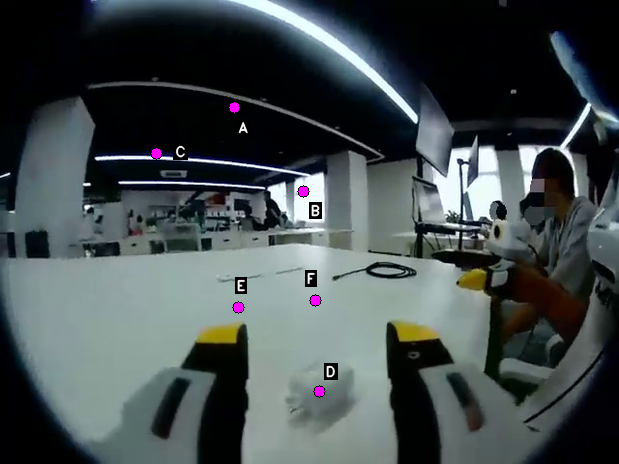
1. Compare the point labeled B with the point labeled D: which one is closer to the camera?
Closer: the point labeled D
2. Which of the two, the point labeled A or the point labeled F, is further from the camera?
The point labeled A.
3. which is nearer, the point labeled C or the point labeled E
Going with the point labeled E.
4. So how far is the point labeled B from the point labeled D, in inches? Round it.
Roughly 247 in.
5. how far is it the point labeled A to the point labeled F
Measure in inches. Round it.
Around 137 in, point to point.
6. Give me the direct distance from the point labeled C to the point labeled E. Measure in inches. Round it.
Best guess: 203 in.
